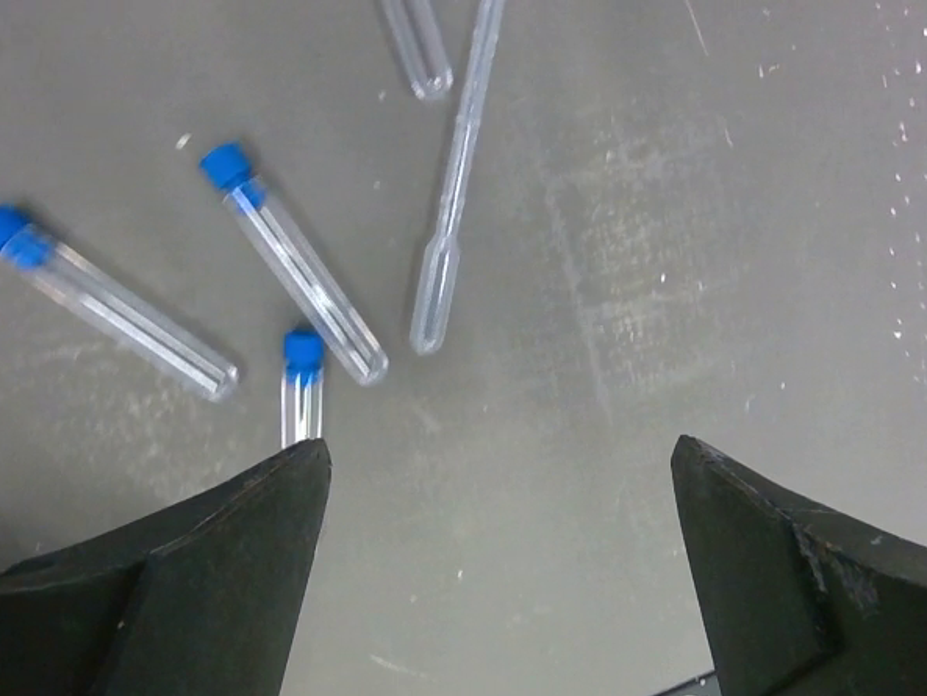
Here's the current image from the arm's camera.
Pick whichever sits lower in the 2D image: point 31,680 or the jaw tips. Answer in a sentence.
In the 2D image, point 31,680 appears lower than the jaw tips.
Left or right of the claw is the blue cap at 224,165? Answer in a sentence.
For alignment with the blue cap at 224,165, the direction of travel is left.
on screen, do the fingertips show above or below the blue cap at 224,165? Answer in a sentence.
The fingertips appear below the blue cap at 224,165 in the photo.
